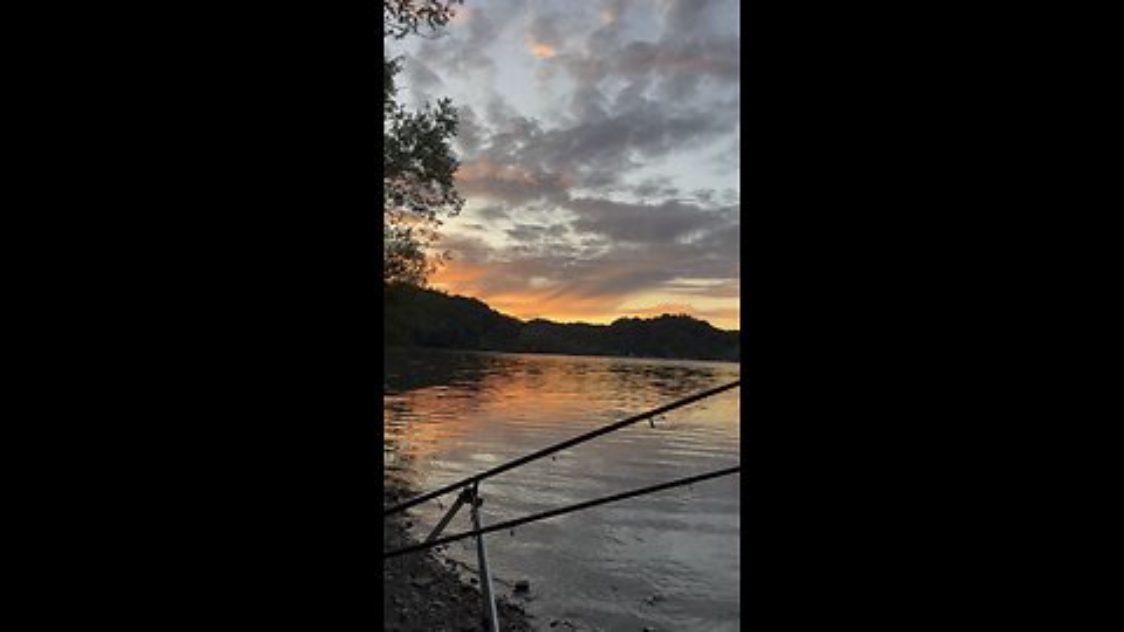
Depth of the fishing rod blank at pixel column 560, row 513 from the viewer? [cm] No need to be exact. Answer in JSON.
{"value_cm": 277}
